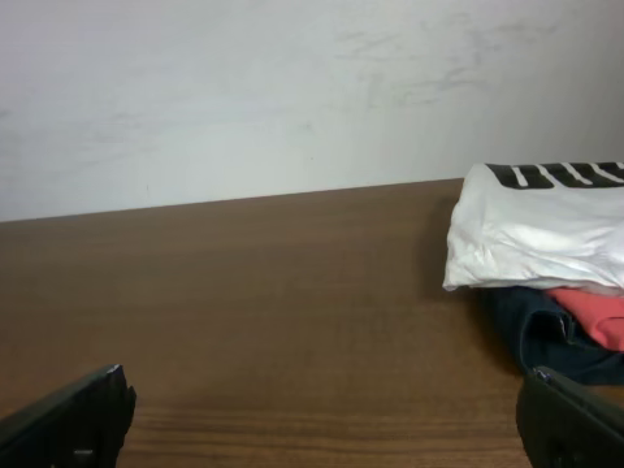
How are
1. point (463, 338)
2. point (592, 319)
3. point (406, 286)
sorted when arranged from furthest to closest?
point (406, 286) > point (463, 338) > point (592, 319)

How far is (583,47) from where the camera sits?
50.2 centimetres

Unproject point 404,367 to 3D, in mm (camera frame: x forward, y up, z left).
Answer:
(318, -101, -71)

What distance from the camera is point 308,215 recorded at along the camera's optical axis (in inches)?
22.34

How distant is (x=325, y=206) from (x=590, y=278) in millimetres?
358

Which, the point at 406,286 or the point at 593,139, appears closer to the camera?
the point at 406,286

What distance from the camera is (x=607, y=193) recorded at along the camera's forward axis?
373 millimetres

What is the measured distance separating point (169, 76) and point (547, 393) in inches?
23.59

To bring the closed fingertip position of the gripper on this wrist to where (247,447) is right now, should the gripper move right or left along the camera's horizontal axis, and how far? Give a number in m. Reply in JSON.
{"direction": "left", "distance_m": 0.045}

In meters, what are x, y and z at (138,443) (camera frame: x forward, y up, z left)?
(0.296, -0.147, 0.121)

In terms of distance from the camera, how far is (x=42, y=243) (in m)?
0.620

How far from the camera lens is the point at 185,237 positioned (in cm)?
56.9

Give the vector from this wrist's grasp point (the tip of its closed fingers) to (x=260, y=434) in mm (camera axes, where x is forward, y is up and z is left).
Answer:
(192, -102, 37)

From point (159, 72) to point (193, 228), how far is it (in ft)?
0.705

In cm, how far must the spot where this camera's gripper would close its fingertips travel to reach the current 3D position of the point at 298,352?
26.1

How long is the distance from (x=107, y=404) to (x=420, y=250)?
400 mm

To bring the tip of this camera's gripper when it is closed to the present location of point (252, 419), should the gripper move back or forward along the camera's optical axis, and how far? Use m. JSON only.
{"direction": "forward", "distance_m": 0.204}

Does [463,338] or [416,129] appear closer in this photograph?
[463,338]

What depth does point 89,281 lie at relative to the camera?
504 mm

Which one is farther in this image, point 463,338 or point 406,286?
point 406,286

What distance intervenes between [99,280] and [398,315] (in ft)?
1.161

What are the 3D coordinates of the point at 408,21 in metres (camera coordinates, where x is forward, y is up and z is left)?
(0.509, 0.260, -0.119)

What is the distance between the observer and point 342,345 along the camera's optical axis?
1.140ft

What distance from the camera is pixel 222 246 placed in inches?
20.89

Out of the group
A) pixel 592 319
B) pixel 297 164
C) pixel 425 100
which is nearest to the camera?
pixel 592 319

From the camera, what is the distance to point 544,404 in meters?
0.083
